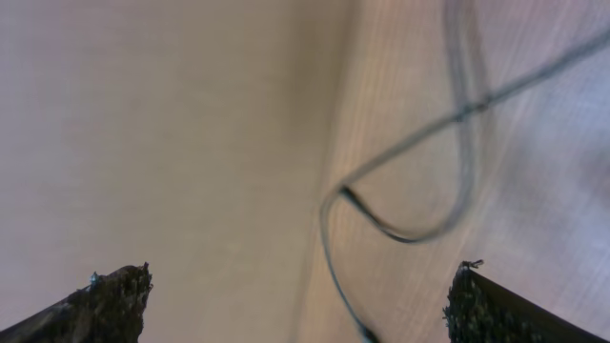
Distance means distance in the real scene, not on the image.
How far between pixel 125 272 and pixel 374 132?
24.2 cm

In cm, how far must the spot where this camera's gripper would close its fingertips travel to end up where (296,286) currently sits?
33.6

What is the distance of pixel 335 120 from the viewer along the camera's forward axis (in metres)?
0.327

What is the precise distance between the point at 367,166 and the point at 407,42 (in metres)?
0.113

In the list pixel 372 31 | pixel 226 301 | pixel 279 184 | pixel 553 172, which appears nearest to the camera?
pixel 553 172

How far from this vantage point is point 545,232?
187mm

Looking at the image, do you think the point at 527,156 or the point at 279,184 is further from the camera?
the point at 279,184

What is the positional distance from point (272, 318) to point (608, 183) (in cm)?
36.8

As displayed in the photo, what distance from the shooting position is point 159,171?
0.248m

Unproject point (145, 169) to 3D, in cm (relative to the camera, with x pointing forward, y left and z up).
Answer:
(24.1, 12.3, 0.1)

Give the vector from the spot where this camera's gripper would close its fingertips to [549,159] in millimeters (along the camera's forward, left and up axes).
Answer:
(87, -147, 41)

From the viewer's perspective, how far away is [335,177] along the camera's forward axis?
13.19 inches

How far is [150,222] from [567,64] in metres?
0.309

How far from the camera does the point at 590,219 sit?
0.558ft

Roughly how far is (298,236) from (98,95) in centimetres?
24.9

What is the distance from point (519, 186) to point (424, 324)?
144mm

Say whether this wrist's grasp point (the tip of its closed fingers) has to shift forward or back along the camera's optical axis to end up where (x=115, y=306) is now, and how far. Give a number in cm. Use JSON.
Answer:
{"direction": "back", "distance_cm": 1.7}

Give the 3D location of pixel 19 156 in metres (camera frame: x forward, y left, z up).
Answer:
(0.194, 0.180, 0.008)

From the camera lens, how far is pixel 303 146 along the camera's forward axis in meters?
0.321

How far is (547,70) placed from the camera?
178 mm

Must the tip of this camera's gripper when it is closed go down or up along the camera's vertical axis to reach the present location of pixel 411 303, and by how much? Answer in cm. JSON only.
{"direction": "down", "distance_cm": 8.4}

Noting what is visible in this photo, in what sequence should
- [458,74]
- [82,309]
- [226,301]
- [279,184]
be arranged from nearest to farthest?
[82,309] → [458,74] → [279,184] → [226,301]

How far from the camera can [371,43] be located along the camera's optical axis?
0.278 meters

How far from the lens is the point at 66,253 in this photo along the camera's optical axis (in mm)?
232

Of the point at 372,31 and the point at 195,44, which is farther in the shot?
the point at 372,31

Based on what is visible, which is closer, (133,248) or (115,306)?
(115,306)

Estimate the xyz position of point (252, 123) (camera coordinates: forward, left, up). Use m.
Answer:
(0.278, 0.045, 0.042)
